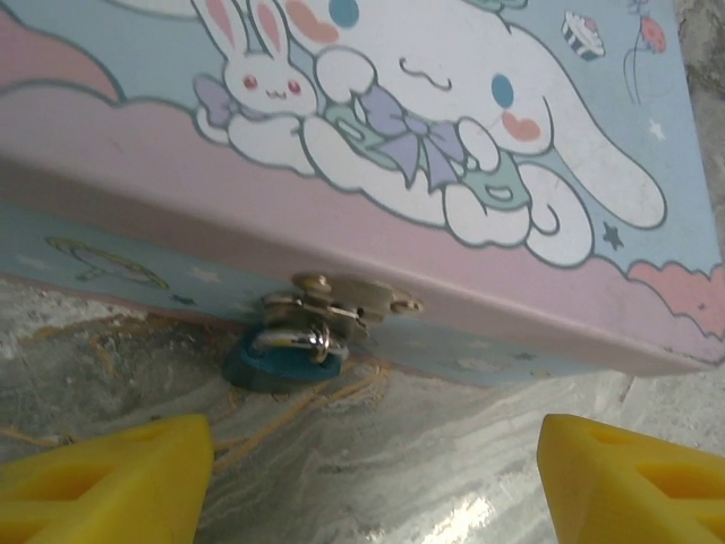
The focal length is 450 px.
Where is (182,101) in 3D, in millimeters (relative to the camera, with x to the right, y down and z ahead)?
(-25, -23, 59)

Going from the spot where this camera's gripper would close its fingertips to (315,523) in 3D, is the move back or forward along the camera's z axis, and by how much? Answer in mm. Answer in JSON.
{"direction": "forward", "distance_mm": 26}

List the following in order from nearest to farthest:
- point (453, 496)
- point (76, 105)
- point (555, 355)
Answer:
point (76, 105), point (555, 355), point (453, 496)

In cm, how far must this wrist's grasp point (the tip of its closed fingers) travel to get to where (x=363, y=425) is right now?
4.2

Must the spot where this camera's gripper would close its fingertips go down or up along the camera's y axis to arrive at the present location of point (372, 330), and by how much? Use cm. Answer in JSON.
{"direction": "up", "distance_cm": 2.2}

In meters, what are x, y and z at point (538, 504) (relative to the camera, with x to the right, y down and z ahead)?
(0.058, 0.079, 0.150)

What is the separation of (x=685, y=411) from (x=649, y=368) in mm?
137

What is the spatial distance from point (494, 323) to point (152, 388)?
8.7 centimetres

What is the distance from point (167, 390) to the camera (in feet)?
0.374

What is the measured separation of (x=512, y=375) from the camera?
4.94 inches

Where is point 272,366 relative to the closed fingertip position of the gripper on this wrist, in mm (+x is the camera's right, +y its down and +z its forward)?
(-23, -14, 8)

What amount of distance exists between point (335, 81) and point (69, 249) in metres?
0.056

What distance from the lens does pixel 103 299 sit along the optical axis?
0.370ft

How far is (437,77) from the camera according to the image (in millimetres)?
82

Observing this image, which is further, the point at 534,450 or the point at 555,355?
the point at 534,450

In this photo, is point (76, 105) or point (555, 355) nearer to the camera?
point (76, 105)

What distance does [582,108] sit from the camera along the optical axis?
99 mm

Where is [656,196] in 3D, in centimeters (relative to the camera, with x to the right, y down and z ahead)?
(6.6, -1.7, 10.1)

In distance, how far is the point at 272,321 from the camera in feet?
0.298

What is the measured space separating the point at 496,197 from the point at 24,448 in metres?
0.115

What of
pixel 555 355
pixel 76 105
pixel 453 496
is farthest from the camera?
pixel 453 496

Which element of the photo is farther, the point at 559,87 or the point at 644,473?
the point at 559,87

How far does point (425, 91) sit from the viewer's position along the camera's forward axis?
8.0cm

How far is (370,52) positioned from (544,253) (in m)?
0.047

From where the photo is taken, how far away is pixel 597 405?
0.175 meters

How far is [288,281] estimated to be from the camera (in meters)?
0.075

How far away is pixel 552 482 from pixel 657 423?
5.24 inches
